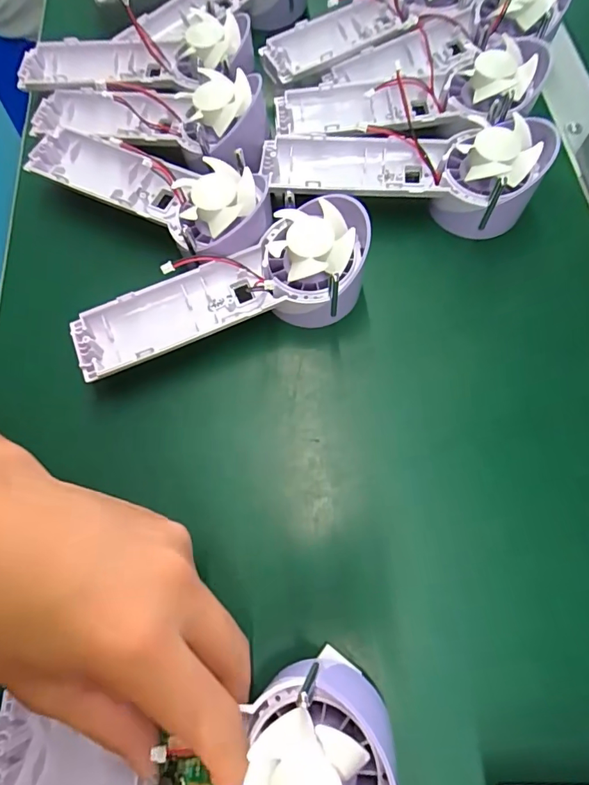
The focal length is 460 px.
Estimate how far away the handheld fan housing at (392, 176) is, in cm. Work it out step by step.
Edges: (261, 170), (560, 141)
Actual size ≈ 19.1 cm
Size in the image = √((560 - 261)² + (170 - 141)²) = 300 px
Depth = focal length · actual size / size in the image = 460 · 19.1 / 300 = 29.3 cm
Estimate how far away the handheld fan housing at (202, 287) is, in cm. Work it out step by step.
Edges: (72, 343), (371, 238)
Actual size ≈ 18.6 cm
Size in the image = √((371 - 72)² + (343 - 238)²) = 317 px
Depth = focal length · actual size / size in the image = 460 · 18.6 / 317 = 27.0 cm
